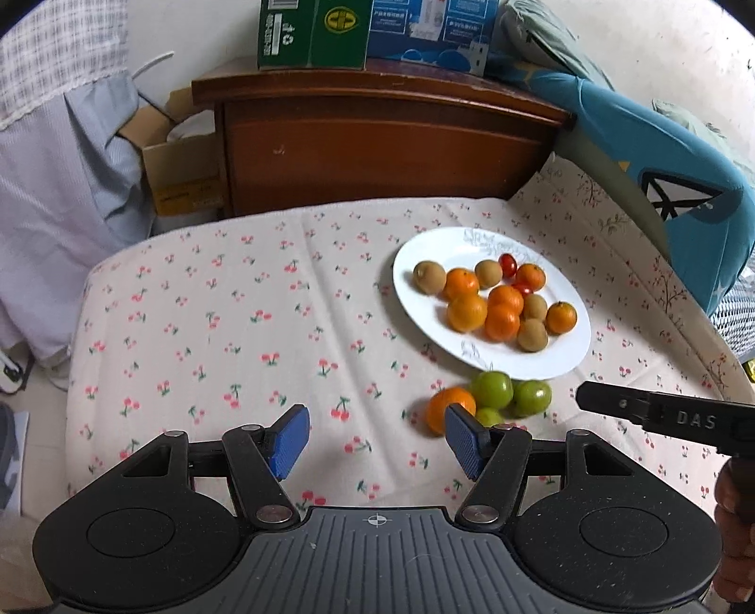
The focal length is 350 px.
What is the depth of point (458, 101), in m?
0.34
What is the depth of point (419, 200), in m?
0.43
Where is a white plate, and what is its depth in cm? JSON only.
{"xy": [452, 248], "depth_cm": 36.3}
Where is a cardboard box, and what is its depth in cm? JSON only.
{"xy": [300, 32], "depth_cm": 25.5}
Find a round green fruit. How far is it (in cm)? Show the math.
Pixel: (491, 388)
Endpoints: (488, 407), (494, 371)
Size in pixels = √((494 - 488)² + (407 - 371)²) = 36 px
Actual size ≈ 2.5 cm
Depth = focal length · actual size / size in pixels = 350 · 2.5 / 36 = 24.3 cm
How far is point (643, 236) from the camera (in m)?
0.31
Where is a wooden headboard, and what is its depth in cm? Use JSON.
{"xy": [389, 129], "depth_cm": 37.1}
